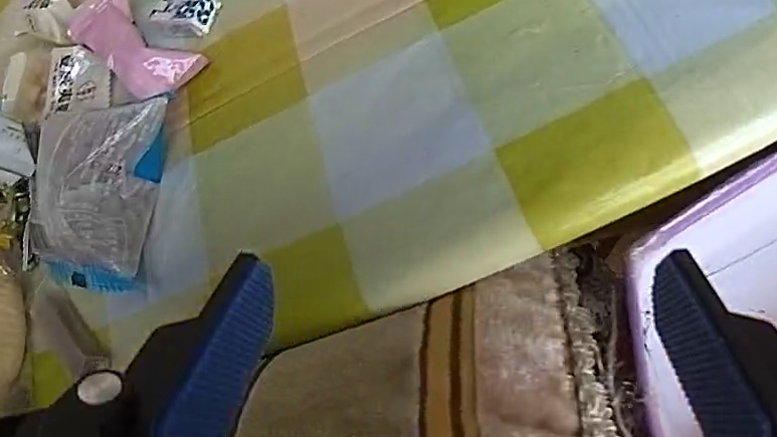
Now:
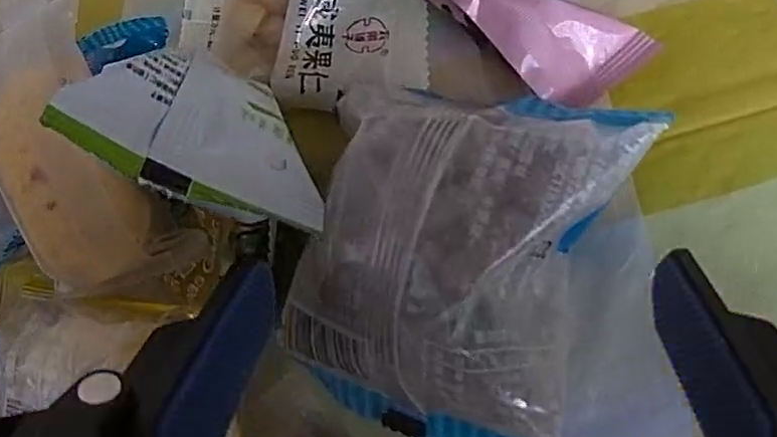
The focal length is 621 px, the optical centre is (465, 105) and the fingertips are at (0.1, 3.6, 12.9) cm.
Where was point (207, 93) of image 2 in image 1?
out of view
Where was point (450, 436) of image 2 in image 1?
[94, 280]
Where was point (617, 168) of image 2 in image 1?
[136, 122]
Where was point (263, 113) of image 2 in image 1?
[13, 130]
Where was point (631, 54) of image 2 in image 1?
[194, 69]
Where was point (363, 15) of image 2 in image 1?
[85, 80]
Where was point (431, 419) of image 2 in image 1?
[85, 272]
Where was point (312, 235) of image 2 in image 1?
[28, 182]
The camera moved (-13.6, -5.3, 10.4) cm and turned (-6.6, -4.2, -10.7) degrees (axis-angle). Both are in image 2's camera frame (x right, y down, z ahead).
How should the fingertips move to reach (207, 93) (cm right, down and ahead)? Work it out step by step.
Match in image 1: out of view, so can't triangulate
Depth ≈ 12.1 cm
Right of the camera ≈ -5.3 cm
Down from the camera ≈ -0.2 cm
From the fingertips = (right, down, depth) − fingertips = (-5.3, -0.2, 12.1) − (0.1, 3.6, 12.9) = (-5.4, -3.8, -0.8) cm
Between the fingers? no
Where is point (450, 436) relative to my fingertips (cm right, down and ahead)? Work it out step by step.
Match in image 1: (94, 280)
Lens distortion: too large to triangulate
Depth ≈ 11.7 cm
Right of the camera ≈ -0.3 cm
Down from the camera ≈ 6.9 cm
From the fingertips = (right, down, depth) − fingertips = (-0.3, 6.9, 11.7) − (0.1, 3.6, 12.9) = (-0.4, 3.3, -1.2) cm
Between the fingers? no
